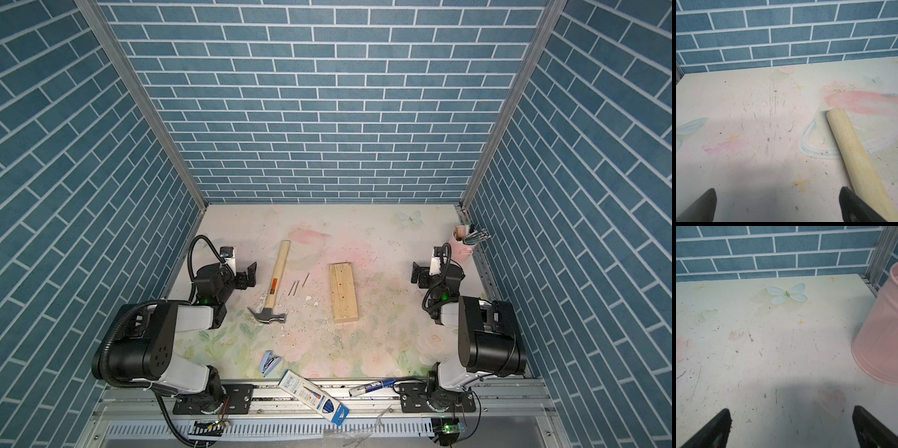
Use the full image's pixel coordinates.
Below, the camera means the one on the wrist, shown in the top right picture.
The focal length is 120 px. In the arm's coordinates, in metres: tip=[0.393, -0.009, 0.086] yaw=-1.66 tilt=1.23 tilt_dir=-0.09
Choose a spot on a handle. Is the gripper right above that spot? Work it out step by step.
Handle: pixel (851, 153)
Going straight down, the gripper lands at: (778, 210)
Error right in the image ≈ 0.104 m
Error up in the image ≈ 0.058 m
Image right, in the arm's axes = (cos(yaw), sin(yaw)) = (cos(-1.66), sin(-1.66)) = (-0.089, -0.996)
Image up, in the arm's axes = (-sin(yaw), cos(yaw)) = (0.996, -0.089)
Move = error right × image right + error up × image up = 0.104 × (-0.089, -0.996) + 0.058 × (0.996, -0.089) = (0.049, -0.109) m
Goal = tip + move = (0.393, -0.009) + (0.049, -0.109) = (0.442, -0.118) m
Length of the move = √(0.049² + (-0.109)²) = 0.120 m
Lined up (within 0.02 m)? 0.120 ≥ 0.02, so no
